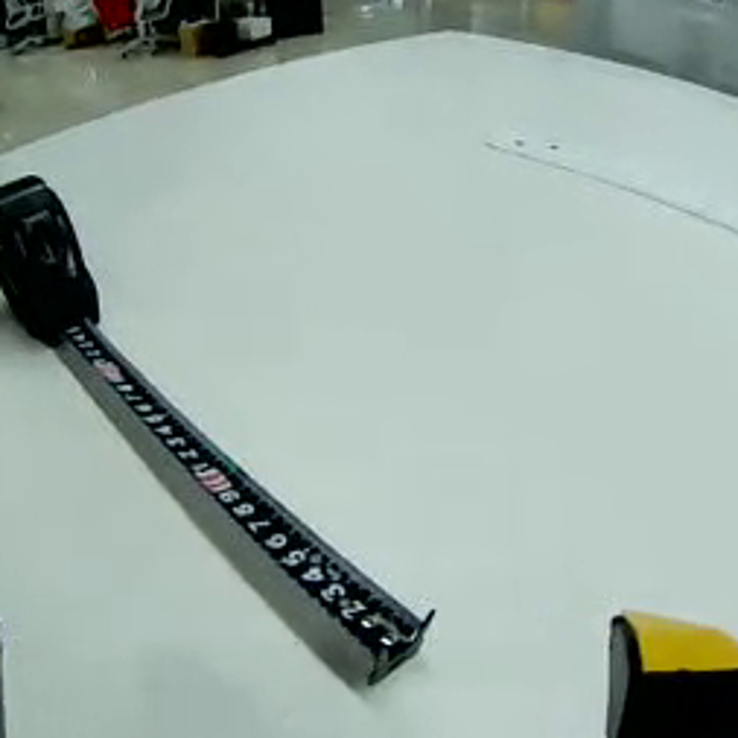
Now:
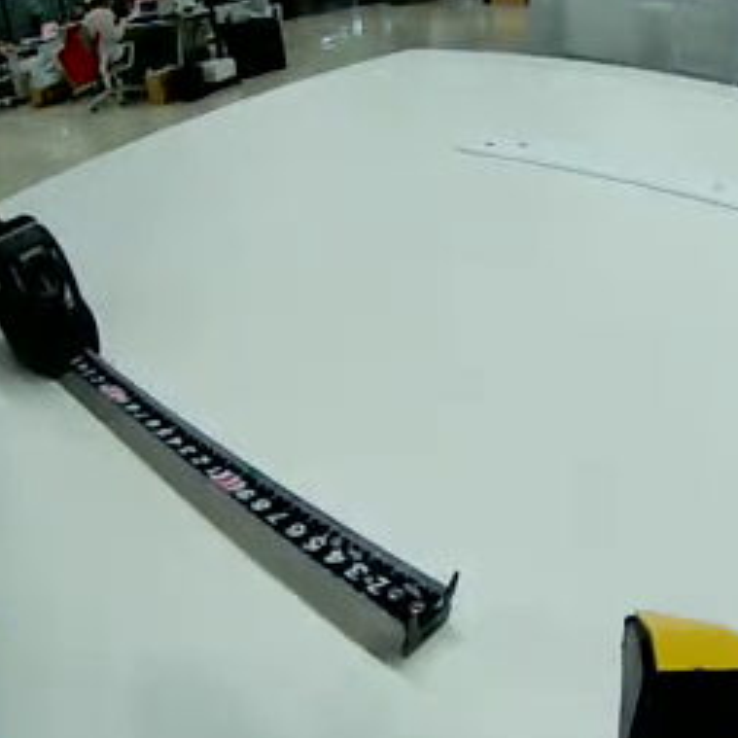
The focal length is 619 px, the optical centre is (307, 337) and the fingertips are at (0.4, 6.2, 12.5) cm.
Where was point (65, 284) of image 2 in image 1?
[68, 251]
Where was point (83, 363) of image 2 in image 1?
[80, 333]
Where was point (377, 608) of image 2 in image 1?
[349, 634]
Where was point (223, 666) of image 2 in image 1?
[190, 673]
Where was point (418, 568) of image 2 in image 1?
[395, 598]
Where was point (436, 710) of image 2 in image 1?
out of view
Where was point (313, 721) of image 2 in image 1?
out of view
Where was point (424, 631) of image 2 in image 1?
[393, 662]
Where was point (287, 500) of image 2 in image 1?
[271, 507]
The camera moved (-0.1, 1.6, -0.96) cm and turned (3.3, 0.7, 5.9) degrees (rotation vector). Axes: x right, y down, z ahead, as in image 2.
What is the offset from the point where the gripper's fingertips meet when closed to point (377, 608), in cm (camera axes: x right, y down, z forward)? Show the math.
Match in image 1: (349, 634)
Lens distortion: too large to triangulate
Estimated depth: about 18.2 cm
Right of the camera: about 2.2 cm
Down from the camera: about 8.6 cm
From the fingertips = (right, down, depth) - fingertips = (2.2, 8.6, 18.2) - (0.4, 6.2, 12.5) = (1.8, 2.4, 5.7) cm
Would the fingertips close on that exact spot? no
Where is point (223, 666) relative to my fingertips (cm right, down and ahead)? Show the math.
Match in image 1: (190, 673)
Lens distortion: too large to triangulate
Estimated depth: about 18.5 cm
Right of the camera: about -2.8 cm
Down from the camera: about 11.0 cm
From the fingertips = (right, down, depth) - fingertips = (-2.8, 11.0, 18.5) - (0.4, 6.2, 12.5) = (-3.2, 4.8, 6.0) cm
Would the fingertips close on that exact spot? no
